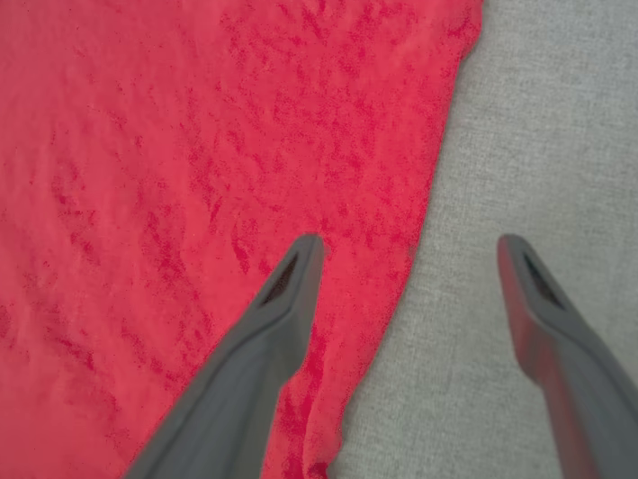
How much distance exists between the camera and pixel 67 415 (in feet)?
0.803

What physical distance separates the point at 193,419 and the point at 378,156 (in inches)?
6.86

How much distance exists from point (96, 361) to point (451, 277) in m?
0.182

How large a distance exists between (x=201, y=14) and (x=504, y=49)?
0.176 metres

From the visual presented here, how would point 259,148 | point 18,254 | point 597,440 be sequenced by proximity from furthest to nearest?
point 18,254 → point 259,148 → point 597,440

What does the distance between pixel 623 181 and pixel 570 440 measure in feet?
0.577

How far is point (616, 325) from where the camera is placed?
182 mm

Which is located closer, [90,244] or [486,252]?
[486,252]

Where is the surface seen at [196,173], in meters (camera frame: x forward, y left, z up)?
(0.245, 0.063, 0.035)

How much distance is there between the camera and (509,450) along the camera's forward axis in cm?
18.8

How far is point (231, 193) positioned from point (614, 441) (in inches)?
8.13

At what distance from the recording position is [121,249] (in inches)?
9.82

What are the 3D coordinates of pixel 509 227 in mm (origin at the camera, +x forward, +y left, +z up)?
(200, -92, 6)

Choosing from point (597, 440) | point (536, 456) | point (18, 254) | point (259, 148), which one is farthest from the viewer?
point (18, 254)

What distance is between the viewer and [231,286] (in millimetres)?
230

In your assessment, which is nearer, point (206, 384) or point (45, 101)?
point (206, 384)

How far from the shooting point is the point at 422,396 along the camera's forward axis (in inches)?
7.87

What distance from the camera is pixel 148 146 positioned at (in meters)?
0.255

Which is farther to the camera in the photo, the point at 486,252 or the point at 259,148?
the point at 259,148

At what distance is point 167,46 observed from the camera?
266 mm

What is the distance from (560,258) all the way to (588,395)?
146mm

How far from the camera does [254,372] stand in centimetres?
7.6

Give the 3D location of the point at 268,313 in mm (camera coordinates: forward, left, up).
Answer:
(85, 9, -14)
